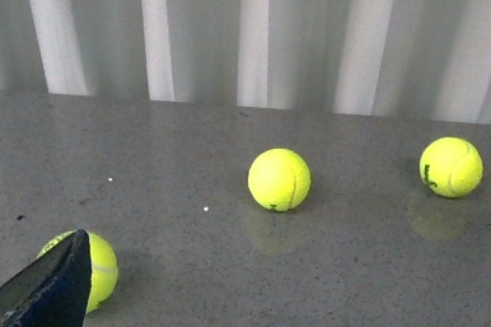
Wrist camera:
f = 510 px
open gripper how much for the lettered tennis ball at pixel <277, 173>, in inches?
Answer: 2.6 in
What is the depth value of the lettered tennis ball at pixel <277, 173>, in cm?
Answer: 52.9 cm
